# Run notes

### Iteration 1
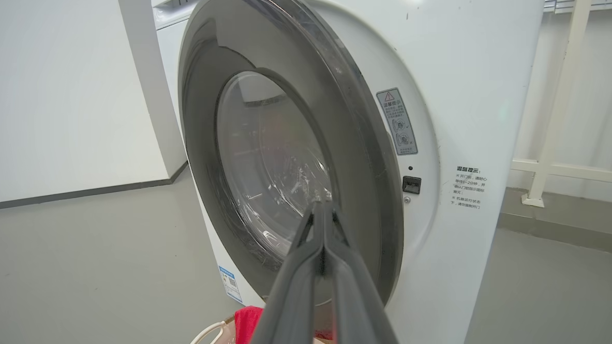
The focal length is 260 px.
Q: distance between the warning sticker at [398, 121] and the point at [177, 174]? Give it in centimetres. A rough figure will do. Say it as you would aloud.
one hundred ninety centimetres


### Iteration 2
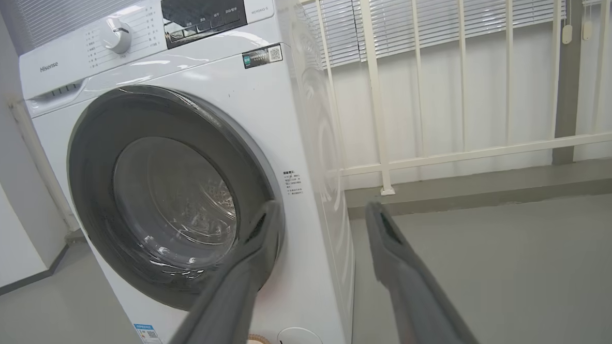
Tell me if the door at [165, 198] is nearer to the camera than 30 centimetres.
no

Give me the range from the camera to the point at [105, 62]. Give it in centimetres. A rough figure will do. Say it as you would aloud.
forty-eight centimetres

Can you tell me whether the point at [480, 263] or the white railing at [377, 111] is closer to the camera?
the point at [480, 263]

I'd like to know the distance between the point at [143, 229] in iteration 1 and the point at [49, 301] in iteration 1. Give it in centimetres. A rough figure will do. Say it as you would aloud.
forty-four centimetres

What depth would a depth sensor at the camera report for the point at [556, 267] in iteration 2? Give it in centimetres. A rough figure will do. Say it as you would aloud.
seventy centimetres

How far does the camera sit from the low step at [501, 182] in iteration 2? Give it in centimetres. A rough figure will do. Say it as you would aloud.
one hundred nineteen centimetres

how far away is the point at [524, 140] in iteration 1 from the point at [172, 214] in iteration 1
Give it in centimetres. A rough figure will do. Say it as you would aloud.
one hundred sixty-seven centimetres

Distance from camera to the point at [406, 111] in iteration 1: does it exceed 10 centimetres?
yes

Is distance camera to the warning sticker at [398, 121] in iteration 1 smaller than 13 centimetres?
no

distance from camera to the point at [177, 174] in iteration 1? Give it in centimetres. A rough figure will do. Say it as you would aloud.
one hundred eighty-nine centimetres

